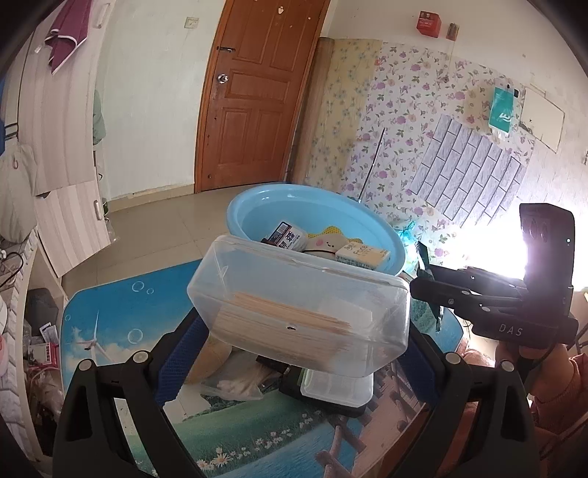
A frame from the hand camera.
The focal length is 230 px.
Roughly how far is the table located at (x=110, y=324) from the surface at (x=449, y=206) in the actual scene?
158.2 cm.
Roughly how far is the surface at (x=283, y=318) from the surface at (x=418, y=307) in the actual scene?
34.8 cm.
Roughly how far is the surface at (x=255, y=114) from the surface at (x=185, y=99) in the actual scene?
57.6 cm.
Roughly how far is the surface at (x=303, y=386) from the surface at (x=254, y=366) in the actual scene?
6.3 cm.
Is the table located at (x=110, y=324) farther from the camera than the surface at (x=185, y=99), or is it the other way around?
The surface at (x=185, y=99).
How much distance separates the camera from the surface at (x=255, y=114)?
152.0 cm.
